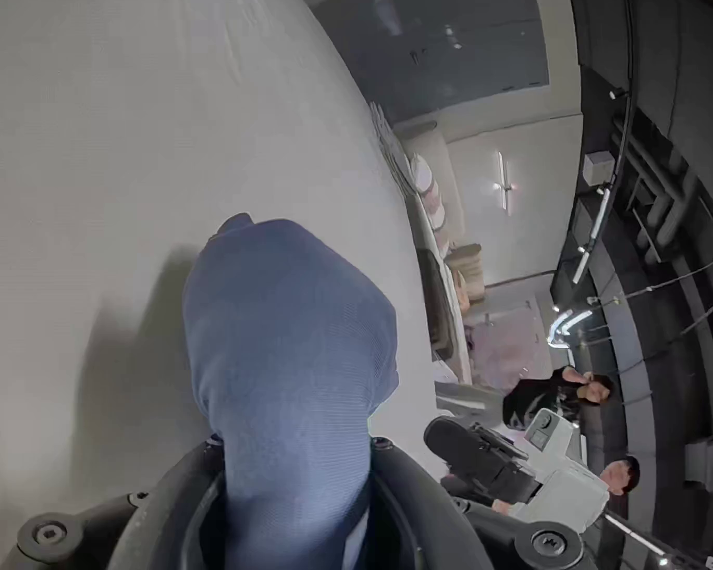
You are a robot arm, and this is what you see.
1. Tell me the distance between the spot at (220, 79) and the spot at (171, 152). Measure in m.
0.13 m.
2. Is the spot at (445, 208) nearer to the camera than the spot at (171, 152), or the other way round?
The spot at (171, 152).
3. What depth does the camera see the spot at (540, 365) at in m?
5.58 m.
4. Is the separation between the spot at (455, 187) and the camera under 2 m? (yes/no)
No.
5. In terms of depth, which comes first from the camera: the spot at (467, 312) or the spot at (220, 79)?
The spot at (220, 79).
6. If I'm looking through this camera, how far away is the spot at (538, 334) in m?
5.96 m.
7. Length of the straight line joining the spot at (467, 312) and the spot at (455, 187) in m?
3.75 m.
